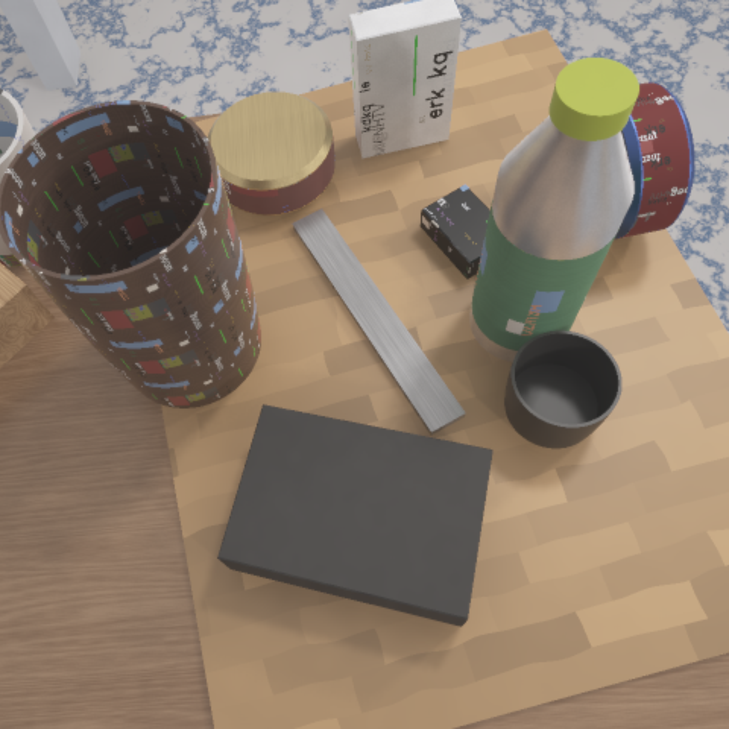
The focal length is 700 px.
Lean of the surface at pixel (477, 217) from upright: 90°
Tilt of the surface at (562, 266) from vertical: 0°
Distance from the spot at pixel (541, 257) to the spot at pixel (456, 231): 122 millimeters
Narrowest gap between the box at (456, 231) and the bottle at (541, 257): 10 millimeters
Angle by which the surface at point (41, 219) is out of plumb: 0°
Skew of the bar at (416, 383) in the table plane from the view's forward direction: 26°
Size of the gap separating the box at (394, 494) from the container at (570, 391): 27 millimeters
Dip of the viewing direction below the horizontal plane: 64°
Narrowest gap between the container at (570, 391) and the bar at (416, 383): 22 millimeters
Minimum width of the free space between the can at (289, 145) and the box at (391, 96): 19 millimeters
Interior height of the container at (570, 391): 35 millimeters
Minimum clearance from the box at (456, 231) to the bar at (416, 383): 49 millimeters
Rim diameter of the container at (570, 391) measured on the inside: 52 millimeters
